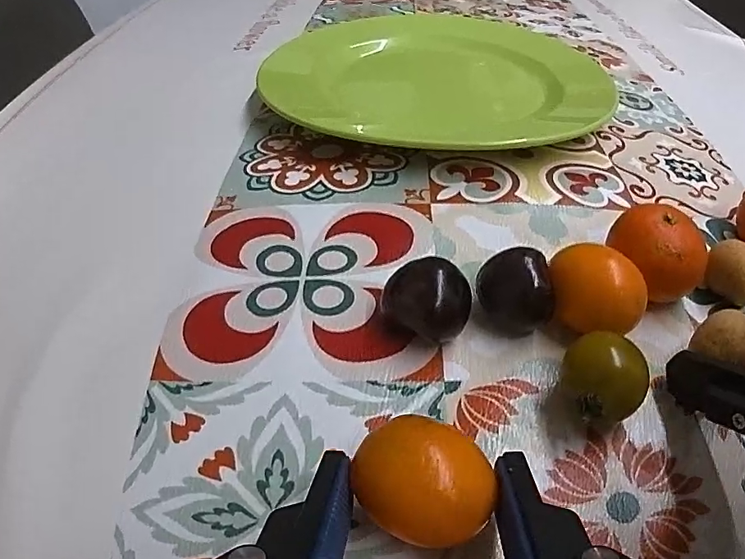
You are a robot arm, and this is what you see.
Input: which direction does the green tomato near <603, 369> need to be dragged to reach the small orange fruit near <421, 477>, right or left?
Output: left
Input: In the robot's view, is the small orange fruit near <421, 477> narrower than 70mm?
Output: yes
Input: Seen from the camera, does the green plate near <430, 80> appear farther or closer than the green tomato near <603, 369>?
Output: farther
